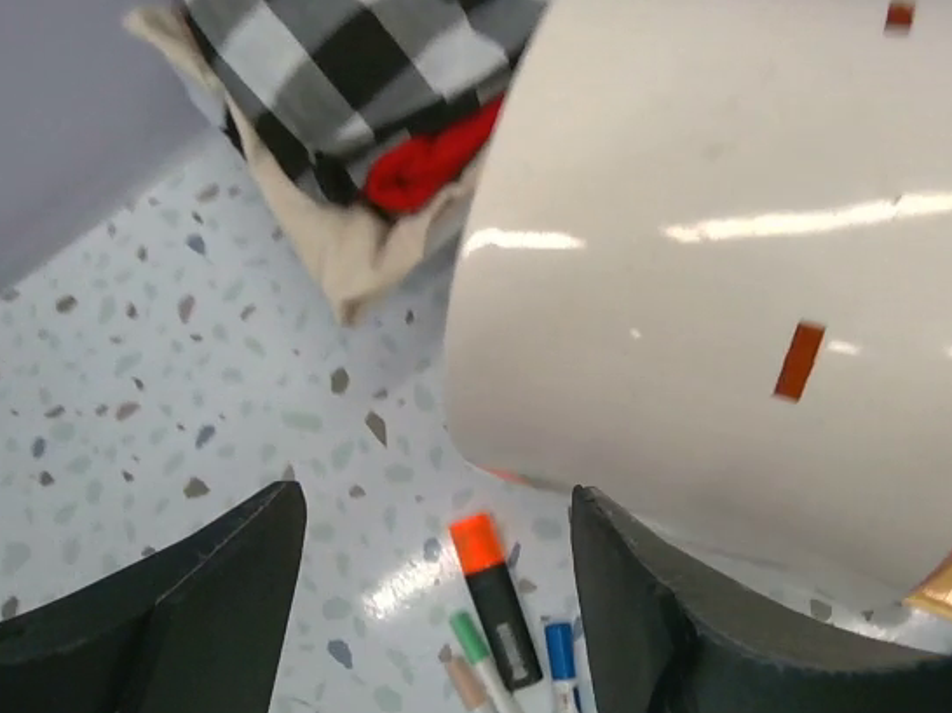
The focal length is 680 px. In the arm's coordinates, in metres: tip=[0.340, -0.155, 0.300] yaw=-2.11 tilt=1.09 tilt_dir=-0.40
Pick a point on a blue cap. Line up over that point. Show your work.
Blue cap: at (560, 637)
Where the gripper would land: (567, 524)
Gap right in the picture ≈ -0.005 m
Gap up in the picture ≈ -0.066 m
Picture right, in the arm's axes = (cos(yaw), sin(yaw)) = (cos(-2.11), sin(-2.11)) = (-0.513, -0.858)
Picture up, in the arm's axes = (-sin(yaw), cos(yaw)) = (0.858, -0.513)
Move = gap right × picture right + gap up × picture up = -0.005 × (-0.513, -0.858) + (-0.066) × (0.858, -0.513) = (-0.054, 0.038) m
New position = tip + move = (0.340, -0.155) + (-0.054, 0.038) = (0.286, -0.117) m
Length of the move = √((-0.054)² + 0.038²) = 0.066 m
Already lined up (within 0.02 m)? 0.066 ≥ 0.02, so no
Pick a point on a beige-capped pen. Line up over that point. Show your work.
Beige-capped pen: at (471, 691)
Where the gripper would land: (567, 524)
Gap right in the picture ≈ -0.061 m
Gap up in the picture ≈ -0.101 m
Picture right, in the arm's axes = (cos(yaw), sin(yaw)) = (cos(-2.11), sin(-2.11)) = (-0.513, -0.858)
Picture up, in the arm's axes = (-sin(yaw), cos(yaw)) = (0.858, -0.513)
Move = gap right × picture right + gap up × picture up = -0.061 × (-0.513, -0.858) + (-0.101) × (0.858, -0.513) = (-0.055, 0.104) m
New position = tip + move = (0.340, -0.155) + (-0.055, 0.104) = (0.285, -0.051) m
Length of the move = √((-0.055)² + 0.104²) = 0.118 m
Already lined up (within 0.02 m)? 0.118 ≥ 0.02, so no
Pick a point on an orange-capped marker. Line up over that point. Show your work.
Orange-capped marker: at (475, 537)
Where the gripper would land: (567, 524)
Gap right in the picture ≈ -0.056 m
Gap up in the picture ≈ -0.009 m
Picture right, in the arm's axes = (cos(yaw), sin(yaw)) = (cos(-2.11), sin(-2.11)) = (-0.513, -0.858)
Picture up, in the arm's axes = (-sin(yaw), cos(yaw)) = (0.858, -0.513)
Move = gap right × picture right + gap up × picture up = -0.056 × (-0.513, -0.858) + (-0.009) × (0.858, -0.513) = (0.021, 0.053) m
New position = tip + move = (0.340, -0.155) + (0.021, 0.053) = (0.361, -0.102) m
Length of the move = √(0.021² + 0.053²) = 0.057 m
Already lined up (within 0.02 m)? 0.057 ≥ 0.02, so no
